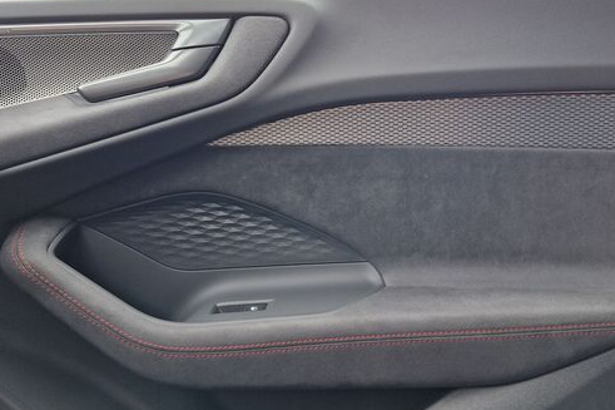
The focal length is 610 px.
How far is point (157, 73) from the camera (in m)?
0.659
